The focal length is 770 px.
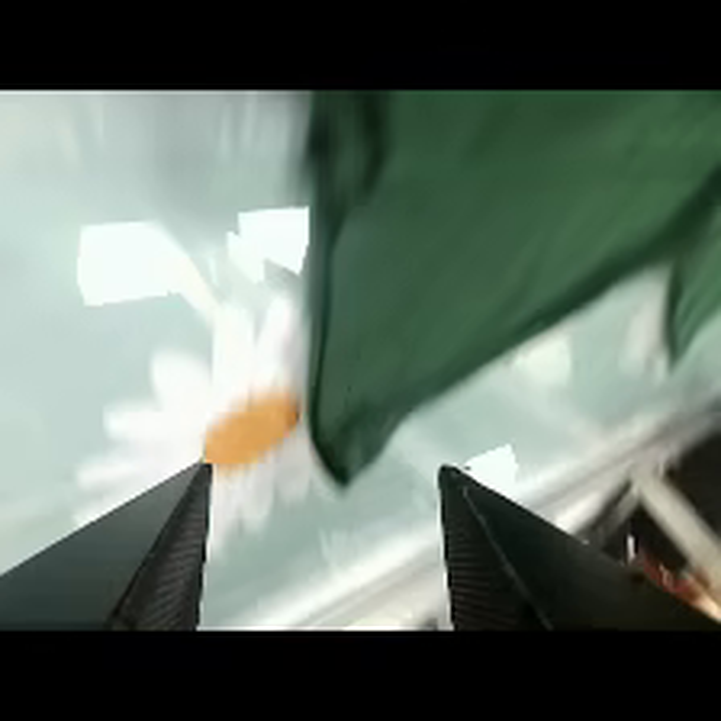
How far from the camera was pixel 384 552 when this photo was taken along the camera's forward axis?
0.412 m

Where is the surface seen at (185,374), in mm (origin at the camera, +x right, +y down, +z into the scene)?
(-43, 1, 219)

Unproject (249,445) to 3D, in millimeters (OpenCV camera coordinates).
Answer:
(-30, 25, 264)

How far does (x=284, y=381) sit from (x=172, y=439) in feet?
0.134

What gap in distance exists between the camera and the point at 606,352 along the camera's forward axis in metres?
0.426

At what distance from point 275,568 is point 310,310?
149 millimetres

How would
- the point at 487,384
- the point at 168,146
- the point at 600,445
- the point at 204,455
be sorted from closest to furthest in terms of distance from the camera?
the point at 168,146 < the point at 204,455 < the point at 487,384 < the point at 600,445

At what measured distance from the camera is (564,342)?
0.380 metres

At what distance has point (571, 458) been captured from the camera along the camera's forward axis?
0.518m

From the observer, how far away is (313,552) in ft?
1.161

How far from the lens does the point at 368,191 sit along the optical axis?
0.216 meters

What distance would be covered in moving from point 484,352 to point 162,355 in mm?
164

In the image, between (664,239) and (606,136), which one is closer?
(606,136)

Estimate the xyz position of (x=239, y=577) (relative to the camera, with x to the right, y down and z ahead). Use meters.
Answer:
(-0.040, 0.086, 0.323)

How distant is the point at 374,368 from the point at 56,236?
0.462 feet

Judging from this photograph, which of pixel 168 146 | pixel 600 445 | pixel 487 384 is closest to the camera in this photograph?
pixel 168 146

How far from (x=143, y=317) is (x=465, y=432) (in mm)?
216

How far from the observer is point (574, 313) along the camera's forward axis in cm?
36.4

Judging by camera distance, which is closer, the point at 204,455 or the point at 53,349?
the point at 53,349

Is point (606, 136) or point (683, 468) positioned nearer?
point (606, 136)

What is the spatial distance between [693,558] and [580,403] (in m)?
0.233

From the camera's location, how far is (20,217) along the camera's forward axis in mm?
157

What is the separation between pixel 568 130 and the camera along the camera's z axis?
0.854 feet
